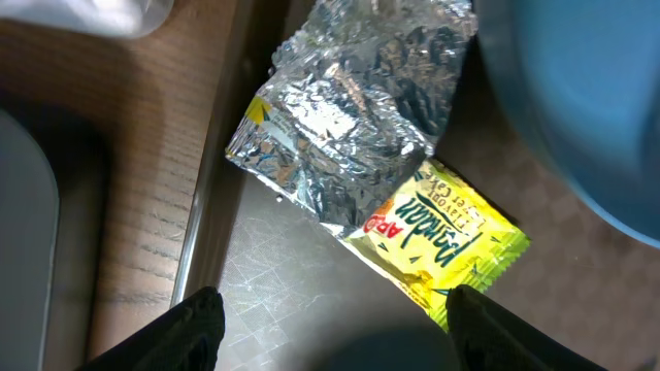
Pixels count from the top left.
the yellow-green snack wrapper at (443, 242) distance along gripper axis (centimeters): 5.5
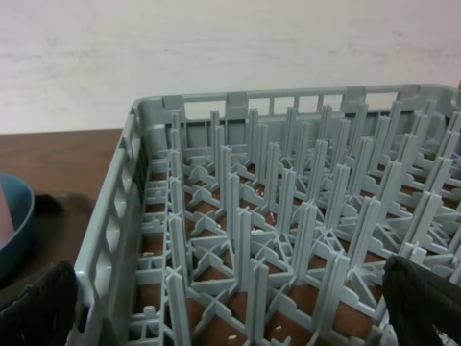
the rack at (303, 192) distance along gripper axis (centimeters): 27.4
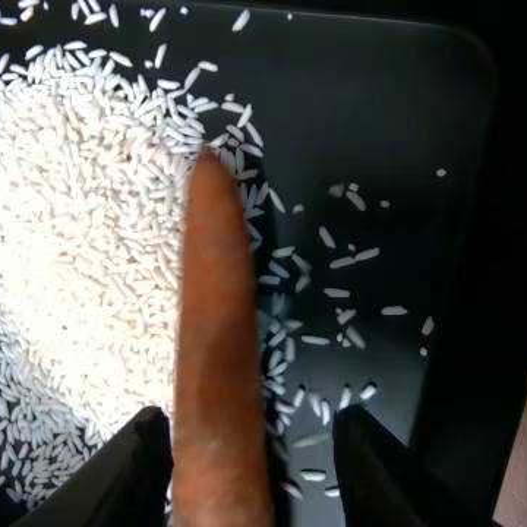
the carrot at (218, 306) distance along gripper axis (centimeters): 2.9
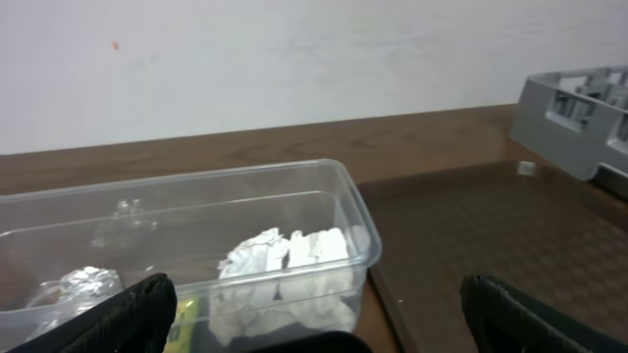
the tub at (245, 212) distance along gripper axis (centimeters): 19.4
